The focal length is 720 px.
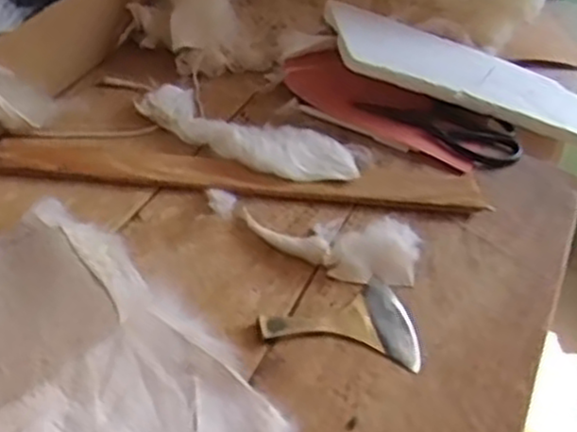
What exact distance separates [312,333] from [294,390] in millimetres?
54

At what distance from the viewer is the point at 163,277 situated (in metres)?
0.644

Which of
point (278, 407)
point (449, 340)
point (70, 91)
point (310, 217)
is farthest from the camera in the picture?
point (70, 91)

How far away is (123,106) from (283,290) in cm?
29.4

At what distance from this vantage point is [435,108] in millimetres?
873

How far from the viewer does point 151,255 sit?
0.664 m

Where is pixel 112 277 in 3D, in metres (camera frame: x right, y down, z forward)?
(-0.142, 0.050, 0.581)

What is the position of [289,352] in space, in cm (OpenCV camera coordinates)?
(-0.1, 11.0, 61.8)

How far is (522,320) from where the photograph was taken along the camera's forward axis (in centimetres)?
70.2

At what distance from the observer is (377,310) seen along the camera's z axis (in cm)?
66.7

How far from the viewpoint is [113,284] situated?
1.900 feet

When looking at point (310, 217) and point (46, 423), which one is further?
point (310, 217)

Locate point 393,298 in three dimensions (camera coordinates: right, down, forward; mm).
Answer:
(91, 71, 682)

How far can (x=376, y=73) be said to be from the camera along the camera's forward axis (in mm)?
831

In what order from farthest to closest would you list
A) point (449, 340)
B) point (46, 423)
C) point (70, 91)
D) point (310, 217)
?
point (70, 91) > point (310, 217) > point (449, 340) > point (46, 423)

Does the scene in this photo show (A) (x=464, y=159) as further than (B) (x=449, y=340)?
Yes

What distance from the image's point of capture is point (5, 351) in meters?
0.512

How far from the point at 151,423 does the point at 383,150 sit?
42.5 cm

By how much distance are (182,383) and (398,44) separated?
1.825ft

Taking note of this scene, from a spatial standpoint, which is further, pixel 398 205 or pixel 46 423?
pixel 398 205

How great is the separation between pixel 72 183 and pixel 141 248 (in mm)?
109

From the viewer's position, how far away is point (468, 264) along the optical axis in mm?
740

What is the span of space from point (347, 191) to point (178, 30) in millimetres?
303
